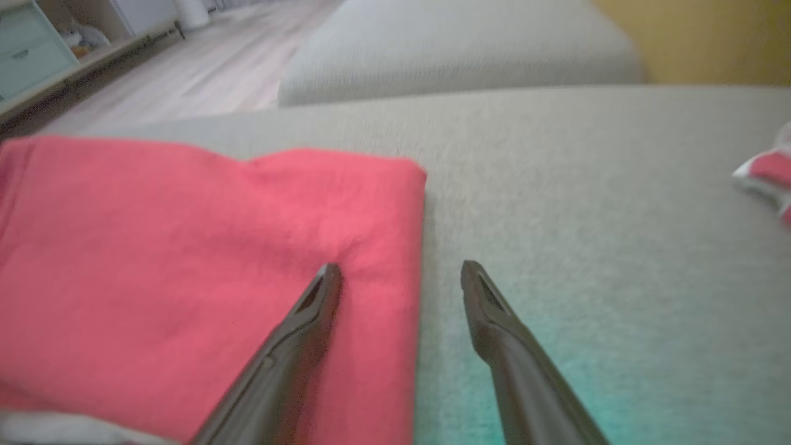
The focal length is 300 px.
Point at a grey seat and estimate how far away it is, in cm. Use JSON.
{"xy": [393, 47], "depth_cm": 44.0}
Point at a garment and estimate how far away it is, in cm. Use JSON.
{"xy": [169, 240], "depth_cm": 11.5}
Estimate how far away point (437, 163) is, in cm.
18.0
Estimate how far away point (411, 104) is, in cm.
25.7
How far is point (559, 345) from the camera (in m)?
0.103
